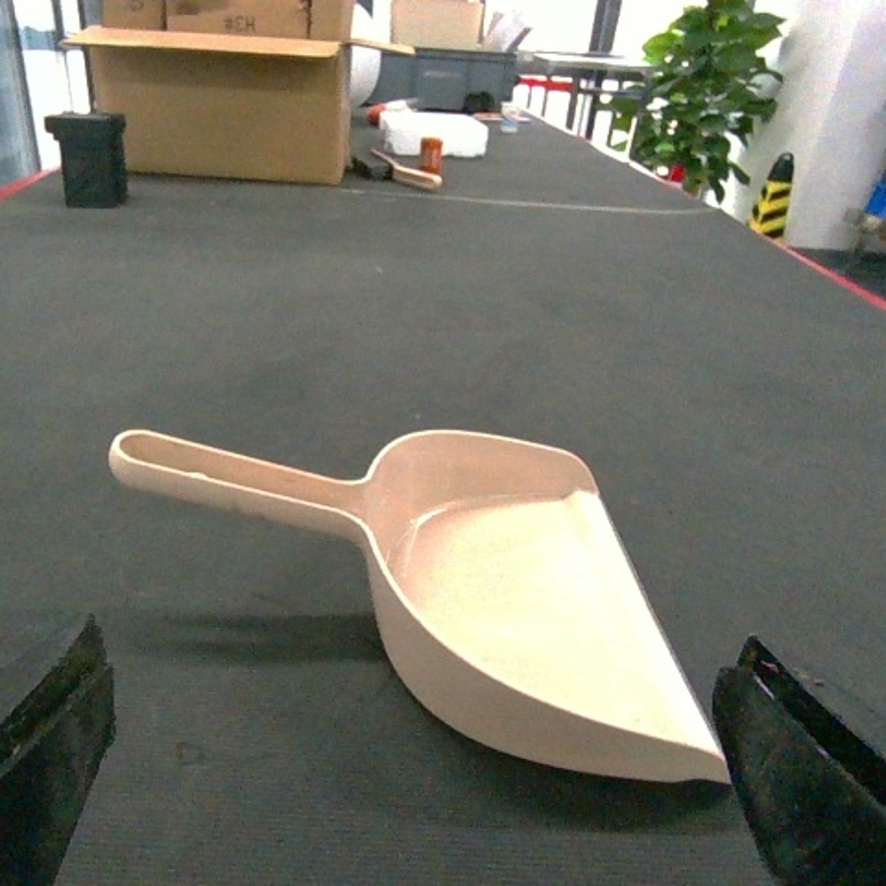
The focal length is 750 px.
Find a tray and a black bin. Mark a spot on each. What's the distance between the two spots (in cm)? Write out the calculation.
Tray: at (499, 589), depth ≈ 41.5 cm
Black bin: at (87, 157), depth ≈ 118.5 cm
Gap across the image ≈ 76.7 cm
Depth gap = 118.5 - 41.5 = 77.0 cm
Total distance = √(gap across the image² + depth gap²) = √(76.7² + 77.0²) = 108.7 cm
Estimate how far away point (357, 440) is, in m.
0.576
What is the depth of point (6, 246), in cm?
102.6
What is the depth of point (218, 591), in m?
0.412
